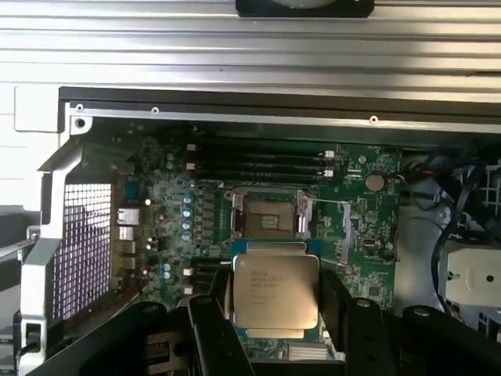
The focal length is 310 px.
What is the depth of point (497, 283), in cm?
25.8
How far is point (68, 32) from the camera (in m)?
0.376
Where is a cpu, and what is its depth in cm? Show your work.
Pixel: (275, 292)
Edge pixels: (274, 337), (275, 241)
Size in the image = sqrt((275 - 274)^2 + (337 - 241)^2) = 96 px
Physical size ≈ 4.2 cm
Distance from the camera = focal length * physical size / size in the image = 310 * 4.2 / 96 = 13.6 cm
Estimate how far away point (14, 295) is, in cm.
37.6
